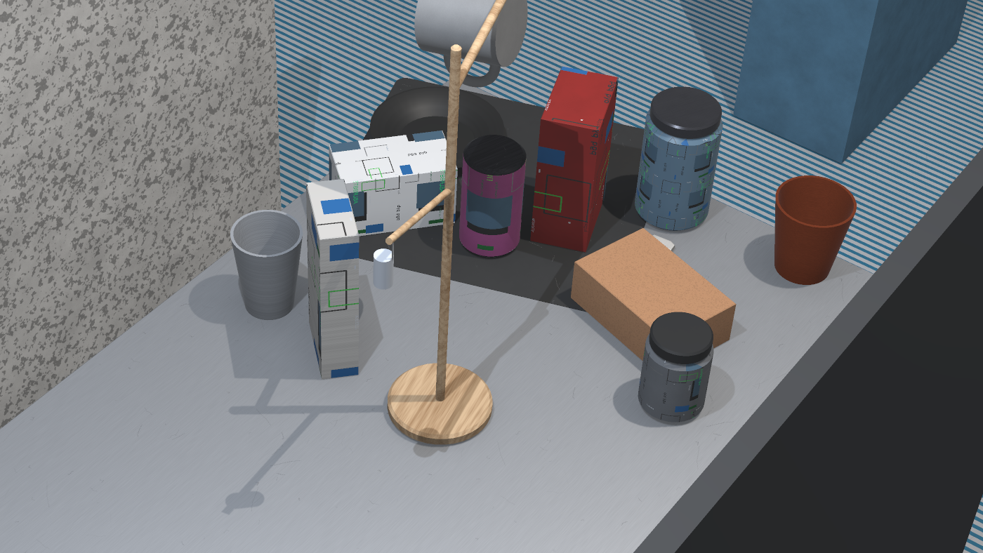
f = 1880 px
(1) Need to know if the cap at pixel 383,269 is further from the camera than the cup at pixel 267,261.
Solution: no
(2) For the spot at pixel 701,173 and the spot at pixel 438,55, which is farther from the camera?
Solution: the spot at pixel 438,55
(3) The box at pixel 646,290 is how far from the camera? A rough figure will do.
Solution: approx. 1.9 metres
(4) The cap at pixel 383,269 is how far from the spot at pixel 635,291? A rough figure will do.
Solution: approx. 0.4 metres
